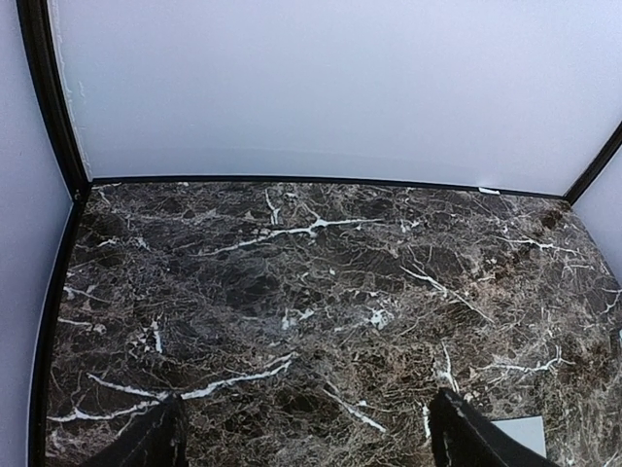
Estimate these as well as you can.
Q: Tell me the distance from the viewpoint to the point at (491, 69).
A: Around 44.4 cm
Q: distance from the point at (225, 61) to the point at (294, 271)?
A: Around 28.9 cm
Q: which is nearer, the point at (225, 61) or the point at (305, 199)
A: The point at (225, 61)
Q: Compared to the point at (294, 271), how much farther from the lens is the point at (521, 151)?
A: Around 17.7 cm
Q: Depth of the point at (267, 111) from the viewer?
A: Around 45.9 cm
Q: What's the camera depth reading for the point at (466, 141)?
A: Around 56.2 cm
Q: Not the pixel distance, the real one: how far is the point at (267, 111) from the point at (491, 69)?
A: Around 37.4 cm
